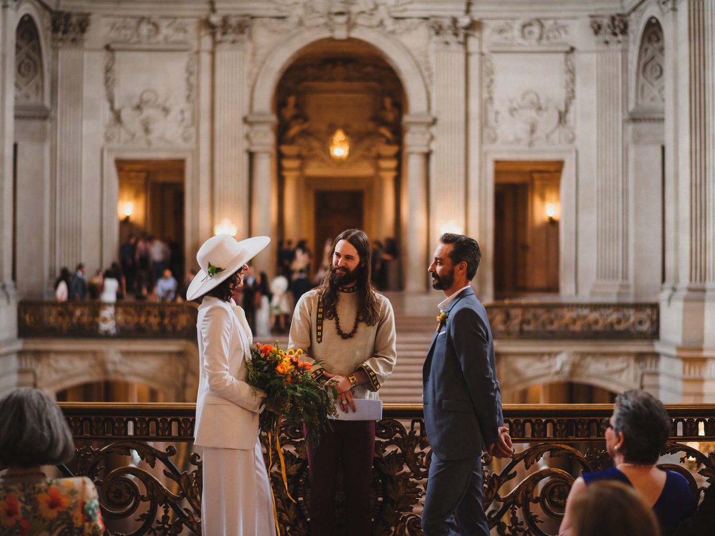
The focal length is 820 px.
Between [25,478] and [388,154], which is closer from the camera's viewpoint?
[25,478]

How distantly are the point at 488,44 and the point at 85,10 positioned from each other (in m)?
10.2

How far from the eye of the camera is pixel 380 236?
25.7m

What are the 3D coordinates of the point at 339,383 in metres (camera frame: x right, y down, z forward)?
(-0.09, 0.61, 4.35)

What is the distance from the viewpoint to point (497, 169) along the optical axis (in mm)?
26790

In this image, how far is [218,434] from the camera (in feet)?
13.8

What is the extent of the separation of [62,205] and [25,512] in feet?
61.0

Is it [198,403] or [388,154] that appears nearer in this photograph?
[198,403]

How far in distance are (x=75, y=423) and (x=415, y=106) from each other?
17033 millimetres

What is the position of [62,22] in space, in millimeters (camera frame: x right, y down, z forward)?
(-7290, -6073, 20050)

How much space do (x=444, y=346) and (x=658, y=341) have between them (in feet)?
45.8

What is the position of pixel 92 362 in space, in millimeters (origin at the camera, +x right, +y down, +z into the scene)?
(-5697, 2037, 17449)

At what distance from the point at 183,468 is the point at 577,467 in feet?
25.5

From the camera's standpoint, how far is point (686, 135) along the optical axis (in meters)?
15.7

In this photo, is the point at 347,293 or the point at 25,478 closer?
the point at 25,478

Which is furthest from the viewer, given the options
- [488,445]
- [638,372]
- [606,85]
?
[606,85]

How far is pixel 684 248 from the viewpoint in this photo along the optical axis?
15.9m

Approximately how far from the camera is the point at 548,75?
823 inches

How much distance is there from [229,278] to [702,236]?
13.3 m

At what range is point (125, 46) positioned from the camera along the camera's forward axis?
2046 centimetres

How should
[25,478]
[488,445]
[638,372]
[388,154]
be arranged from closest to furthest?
1. [25,478]
2. [488,445]
3. [638,372]
4. [388,154]

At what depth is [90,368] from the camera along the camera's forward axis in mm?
17464

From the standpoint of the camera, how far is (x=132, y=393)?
68.1ft
